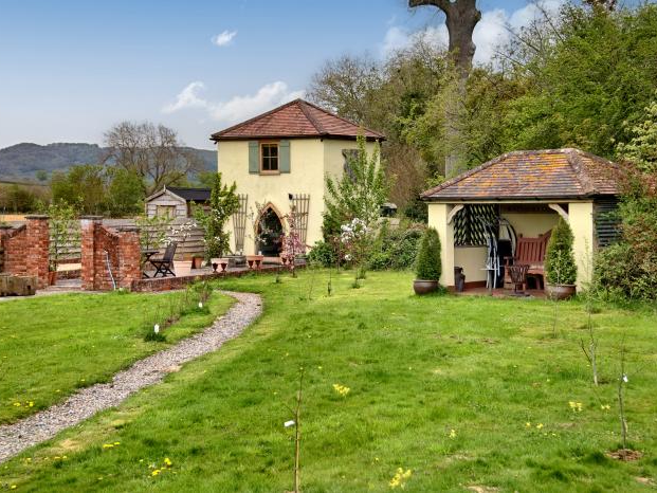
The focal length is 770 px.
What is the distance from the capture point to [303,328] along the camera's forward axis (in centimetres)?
1350

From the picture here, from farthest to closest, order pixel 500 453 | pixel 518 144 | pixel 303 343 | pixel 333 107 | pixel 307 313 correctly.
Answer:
1. pixel 333 107
2. pixel 518 144
3. pixel 307 313
4. pixel 303 343
5. pixel 500 453

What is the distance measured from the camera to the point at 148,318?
14754mm

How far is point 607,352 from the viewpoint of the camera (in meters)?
11.1

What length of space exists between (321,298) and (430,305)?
2.88m

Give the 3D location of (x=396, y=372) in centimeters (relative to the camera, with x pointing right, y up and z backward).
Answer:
(89, -166, -1007)

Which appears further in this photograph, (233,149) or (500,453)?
(233,149)

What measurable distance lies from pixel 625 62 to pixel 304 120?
1133 cm

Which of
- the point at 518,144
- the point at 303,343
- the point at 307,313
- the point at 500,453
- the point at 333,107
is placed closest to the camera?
the point at 500,453

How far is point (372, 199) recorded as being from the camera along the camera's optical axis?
26.0 meters

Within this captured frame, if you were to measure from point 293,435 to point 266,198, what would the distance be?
21.4 m

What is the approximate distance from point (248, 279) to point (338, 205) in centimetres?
595

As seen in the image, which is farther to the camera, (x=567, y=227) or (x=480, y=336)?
(x=567, y=227)

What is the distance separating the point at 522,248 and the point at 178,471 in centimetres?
1412

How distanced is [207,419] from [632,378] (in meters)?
5.23

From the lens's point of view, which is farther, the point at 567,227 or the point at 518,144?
the point at 518,144

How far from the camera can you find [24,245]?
20355mm

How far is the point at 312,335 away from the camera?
12.8 m

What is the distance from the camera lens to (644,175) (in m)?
15.8

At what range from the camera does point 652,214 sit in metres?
15.6

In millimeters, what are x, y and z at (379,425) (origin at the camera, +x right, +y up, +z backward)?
(516, -1821, -7803)

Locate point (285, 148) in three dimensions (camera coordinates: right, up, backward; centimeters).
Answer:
(-159, 358, -2803)

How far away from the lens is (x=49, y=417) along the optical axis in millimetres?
8546
